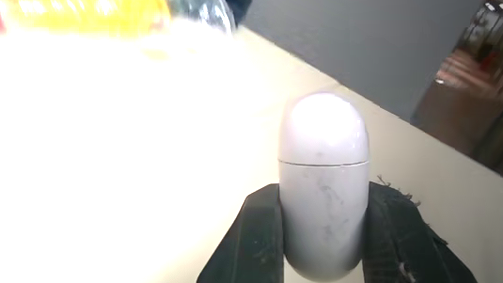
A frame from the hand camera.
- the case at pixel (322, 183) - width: 2 cm.
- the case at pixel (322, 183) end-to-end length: 4 cm.
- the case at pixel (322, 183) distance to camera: 7 cm.
